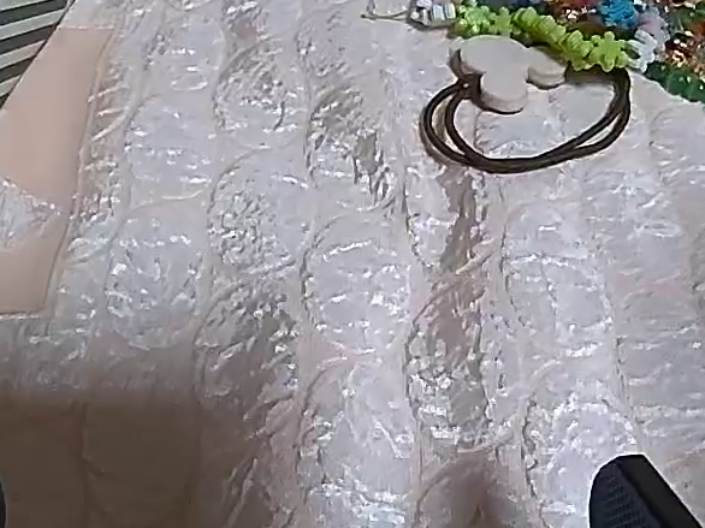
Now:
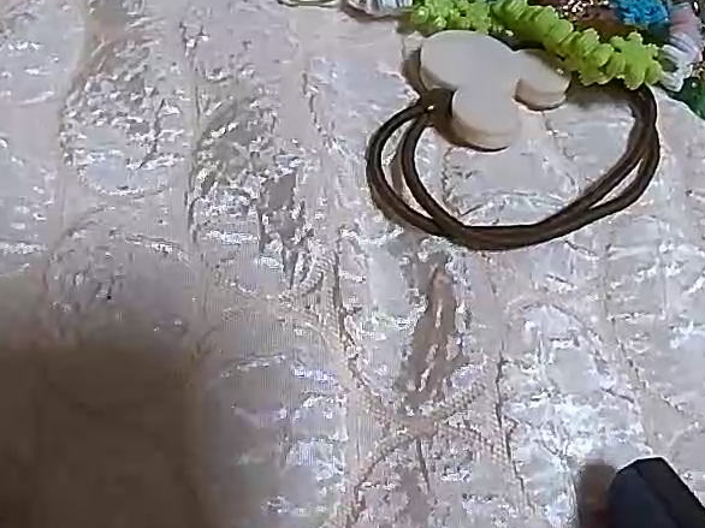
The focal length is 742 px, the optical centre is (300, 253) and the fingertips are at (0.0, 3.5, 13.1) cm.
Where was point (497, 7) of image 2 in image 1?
[516, 17]
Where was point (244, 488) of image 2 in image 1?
[343, 318]
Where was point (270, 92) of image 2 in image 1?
[358, 81]
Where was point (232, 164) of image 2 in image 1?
[335, 128]
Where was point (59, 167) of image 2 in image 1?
[217, 130]
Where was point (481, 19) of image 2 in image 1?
[505, 26]
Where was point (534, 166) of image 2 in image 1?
[538, 123]
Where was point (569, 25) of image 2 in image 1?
[563, 29]
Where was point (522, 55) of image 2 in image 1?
[533, 51]
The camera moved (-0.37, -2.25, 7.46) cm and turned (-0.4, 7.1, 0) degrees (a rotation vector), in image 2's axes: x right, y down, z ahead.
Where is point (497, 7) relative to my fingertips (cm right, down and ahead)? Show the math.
Same point in image 1: (516, 17)
Lens distortion: too large to triangulate
Depth by eye ≈ 16.7 cm
Right of the camera ≈ 4.7 cm
Down from the camera ≈ -5.9 cm
From the fingertips = (right, down, depth) − fingertips = (4.7, -5.9, 16.7) − (0.0, 3.5, 13.1) = (4.7, -9.4, 3.6) cm
Between the fingers? no
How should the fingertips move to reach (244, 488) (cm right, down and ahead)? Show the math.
Same point in image 1: (343, 318)
Lens distortion: small
Corrected for the turn = (343, 318) rotated by (0.4, -7.1, 0) degrees = (251, 313)
Shift in y = 313 − 488 = -175 px
Pixels from centre = 313 − 253 = 60 px
Depth = (focal length × move down − pixels from centre × move ahead) / shift = (742 × (-2.25) − 60 × 7.46) / (-175) = (-1669.5 − 447.6) / (-175) = -2117.1 / (-175) = 12.1 cm
Right of the camera ≈ -0.9 cm
Down from the camera ≈ 4.0 cm
From the fingertips = (right, down, depth) − fingertips = (-0.9, 4.0, 12.1) − (0.0, 3.5, 13.1) = (-0.9, 0.5, -1.0) cm
Between the fingers? yes
